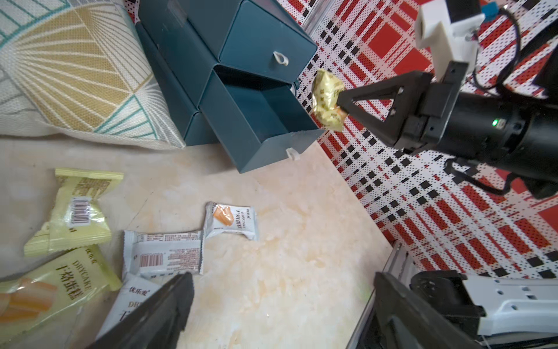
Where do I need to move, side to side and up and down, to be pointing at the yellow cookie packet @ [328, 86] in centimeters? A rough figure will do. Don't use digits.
Five centimetres right / seven centimetres up
